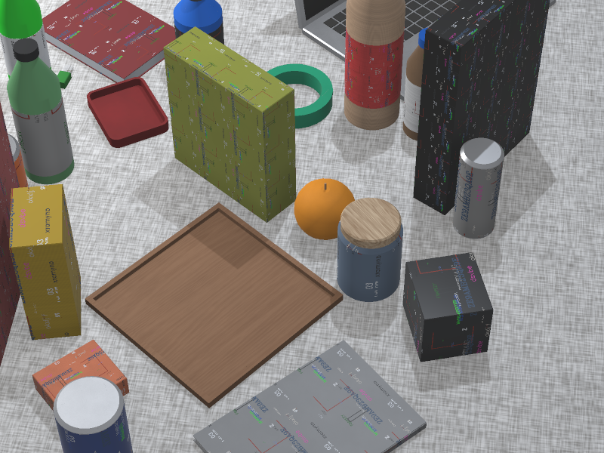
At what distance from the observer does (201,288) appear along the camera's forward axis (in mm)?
1723

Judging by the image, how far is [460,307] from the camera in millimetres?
1601

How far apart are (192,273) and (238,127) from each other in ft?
0.621

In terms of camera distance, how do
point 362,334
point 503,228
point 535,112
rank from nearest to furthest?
1. point 362,334
2. point 503,228
3. point 535,112

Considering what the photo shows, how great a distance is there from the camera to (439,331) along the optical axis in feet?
5.286

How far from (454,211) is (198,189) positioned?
13.22 inches

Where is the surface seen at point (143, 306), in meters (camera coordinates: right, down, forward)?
(-0.192, 0.097, 1.704)

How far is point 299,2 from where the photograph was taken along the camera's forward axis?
6.596 feet

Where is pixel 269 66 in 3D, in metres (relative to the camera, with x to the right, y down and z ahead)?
(-0.047, -0.228, 2.001)

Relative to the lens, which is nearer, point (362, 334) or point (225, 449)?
point (225, 449)

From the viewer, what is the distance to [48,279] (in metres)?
1.598

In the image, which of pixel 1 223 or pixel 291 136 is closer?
pixel 1 223

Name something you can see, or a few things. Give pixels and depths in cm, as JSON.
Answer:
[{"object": "can", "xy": [478, 187], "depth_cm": 170.3}, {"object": "bottle", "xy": [39, 116], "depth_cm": 175.9}]

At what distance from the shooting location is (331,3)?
6.751 ft

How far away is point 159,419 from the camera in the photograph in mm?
1598

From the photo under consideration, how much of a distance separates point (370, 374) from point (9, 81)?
0.578m

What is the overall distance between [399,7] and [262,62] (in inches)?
11.53

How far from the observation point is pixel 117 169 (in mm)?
1865
